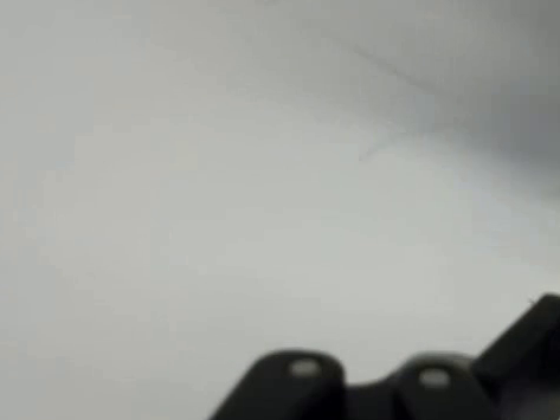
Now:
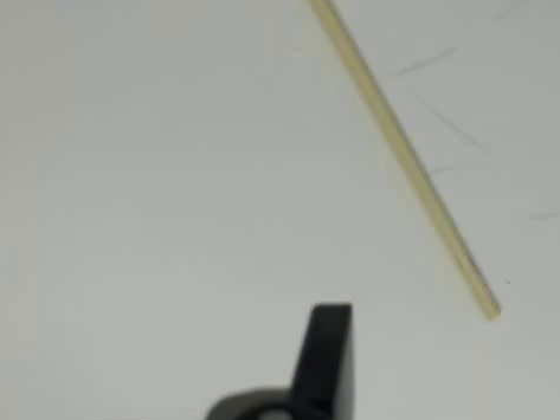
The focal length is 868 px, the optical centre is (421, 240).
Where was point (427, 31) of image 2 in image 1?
out of view
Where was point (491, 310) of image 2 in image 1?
hidden
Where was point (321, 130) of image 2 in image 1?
[191, 111]
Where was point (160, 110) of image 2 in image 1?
out of view
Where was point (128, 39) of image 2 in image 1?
out of view
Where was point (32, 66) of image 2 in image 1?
out of view
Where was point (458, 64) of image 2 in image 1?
out of view
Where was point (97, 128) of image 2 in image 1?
out of view
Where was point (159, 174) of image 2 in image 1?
out of view
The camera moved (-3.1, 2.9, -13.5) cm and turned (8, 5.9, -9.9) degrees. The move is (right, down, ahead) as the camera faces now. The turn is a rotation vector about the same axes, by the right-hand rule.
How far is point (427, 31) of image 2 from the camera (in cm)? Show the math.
Match in image 1: out of view, so can't triangulate
Depth ≈ 32.0 cm
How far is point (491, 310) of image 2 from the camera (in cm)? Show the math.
Match in image 1: hidden, so can't triangulate
Depth ≈ 34.2 cm
